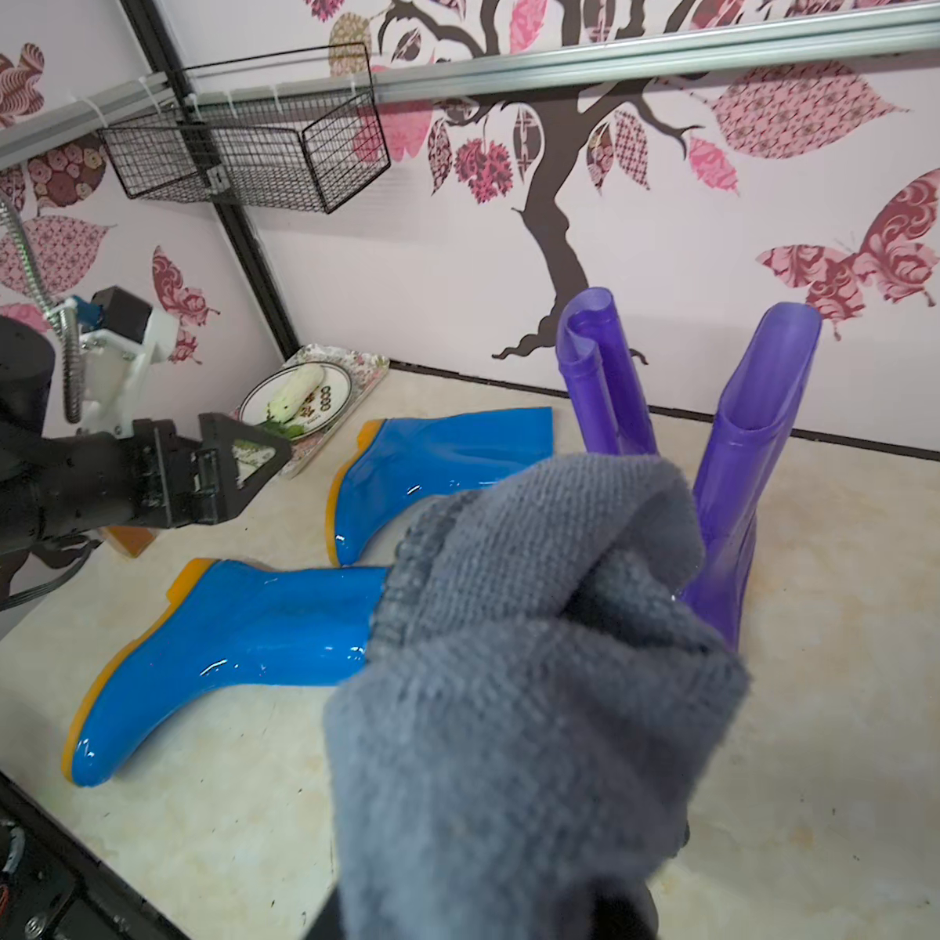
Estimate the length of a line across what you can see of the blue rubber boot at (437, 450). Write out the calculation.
Real span ≈ 30.3 cm
Edges: (327, 511), (515, 408)
Span in pixels = √((515 − 327)² + (511 − 408)²) = 214 px
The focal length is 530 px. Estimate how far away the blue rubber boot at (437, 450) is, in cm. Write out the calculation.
Distance = focal length × real span ÷ span in pixels = 530 × 30.3 ÷ 214 = 75.0 cm
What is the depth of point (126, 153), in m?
0.772
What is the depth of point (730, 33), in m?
0.512
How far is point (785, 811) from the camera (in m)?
0.432
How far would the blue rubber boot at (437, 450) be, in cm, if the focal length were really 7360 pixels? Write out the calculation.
Distance = focal length × real span ÷ span in pixels = 7360 × 30.3 ÷ 214 = 1042.1 cm
